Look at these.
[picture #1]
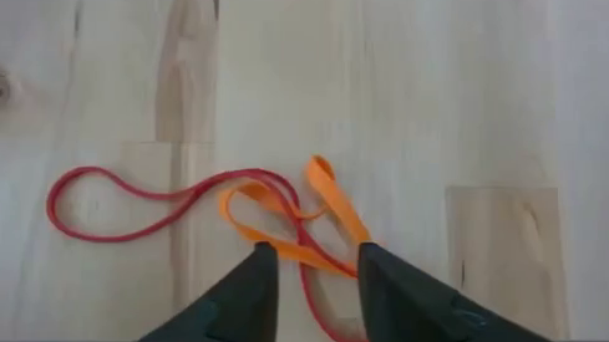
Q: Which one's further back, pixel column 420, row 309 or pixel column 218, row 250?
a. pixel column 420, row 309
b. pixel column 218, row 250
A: b
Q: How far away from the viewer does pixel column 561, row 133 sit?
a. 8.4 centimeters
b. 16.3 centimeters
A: b
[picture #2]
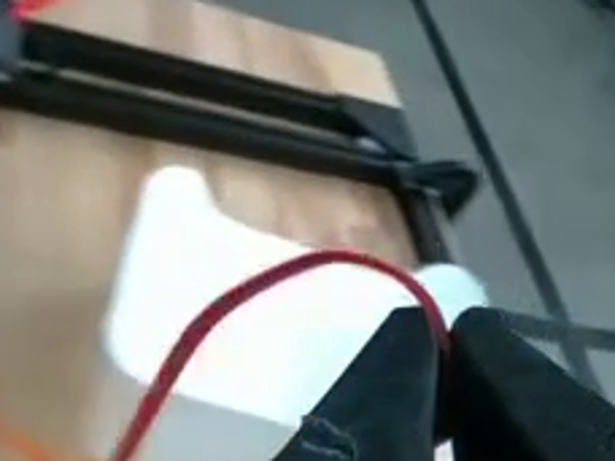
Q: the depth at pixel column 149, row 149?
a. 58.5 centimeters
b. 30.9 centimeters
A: a
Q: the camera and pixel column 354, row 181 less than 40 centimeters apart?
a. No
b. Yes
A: a
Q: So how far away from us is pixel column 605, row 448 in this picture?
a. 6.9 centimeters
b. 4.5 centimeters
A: a
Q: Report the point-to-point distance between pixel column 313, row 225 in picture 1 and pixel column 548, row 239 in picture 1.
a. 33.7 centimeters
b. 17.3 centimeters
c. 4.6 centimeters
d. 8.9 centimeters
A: d
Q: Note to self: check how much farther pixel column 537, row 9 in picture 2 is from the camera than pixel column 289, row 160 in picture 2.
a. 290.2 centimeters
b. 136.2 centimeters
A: a
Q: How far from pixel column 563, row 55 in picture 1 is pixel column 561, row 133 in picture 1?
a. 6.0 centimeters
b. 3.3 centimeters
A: b
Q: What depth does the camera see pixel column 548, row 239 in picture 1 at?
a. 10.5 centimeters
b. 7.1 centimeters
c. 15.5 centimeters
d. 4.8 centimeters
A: c
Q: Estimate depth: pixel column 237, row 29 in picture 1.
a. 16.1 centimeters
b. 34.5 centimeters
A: a
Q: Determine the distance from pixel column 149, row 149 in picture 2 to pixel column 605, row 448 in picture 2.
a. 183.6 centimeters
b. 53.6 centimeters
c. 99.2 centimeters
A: b
